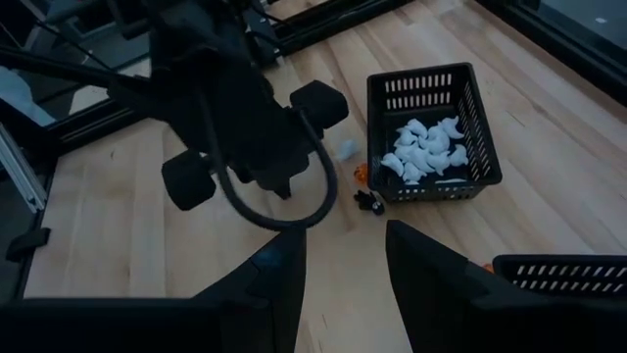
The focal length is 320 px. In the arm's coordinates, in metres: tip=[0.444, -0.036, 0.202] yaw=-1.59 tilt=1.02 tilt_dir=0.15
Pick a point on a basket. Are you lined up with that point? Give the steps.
Basket: pixel (427, 94)
Where the gripper would land if lowered straight down: (390, 340)
Offset right in the image ≈ 0.080 m
Offset up in the image ≈ 0.253 m
Image right, in the arm's axes = (cos(yaw), sin(yaw)) = (cos(-1.59), sin(-1.59)) = (-0.019, -1.000)
Image up, in the arm's axes = (-sin(yaw), cos(yaw)) = (1.000, -0.019)
Move = offset right * image right + offset up * image up = 0.080 * (-0.019, -1.000) + 0.253 * (1.000, -0.019) = (0.251, -0.085) m
Target = tip + move = (0.444, -0.036) + (0.251, -0.085) = (0.695, -0.121) m
Distance to move = sqrt(0.251^2 + (-0.085)^2) = 0.265 m
Lined up (within 0.02 m)? 0.265 >= 0.02, so no
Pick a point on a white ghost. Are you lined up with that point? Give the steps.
White ghost: pixel (390, 161)
Where the gripper would land if lowered straight down: (390, 340)
Offset right in the image ≈ 0.025 m
Offset up in the image ≈ 0.172 m
Image right, in the arm's axes = (cos(yaw), sin(yaw)) = (cos(-1.59), sin(-1.59)) = (-0.019, -1.000)
Image up, in the arm's axes = (-sin(yaw), cos(yaw)) = (1.000, -0.019)
Move = offset right * image right + offset up * image up = 0.025 * (-0.019, -1.000) + 0.172 * (1.000, -0.019) = (0.172, -0.028) m
Target = tip + move = (0.444, -0.036) + (0.172, -0.028) = (0.616, -0.064) m
Distance to move = sqrt(0.172^2 + (-0.028)^2) = 0.174 m
Lined up (within 0.02 m)? 0.174 >= 0.02, so no
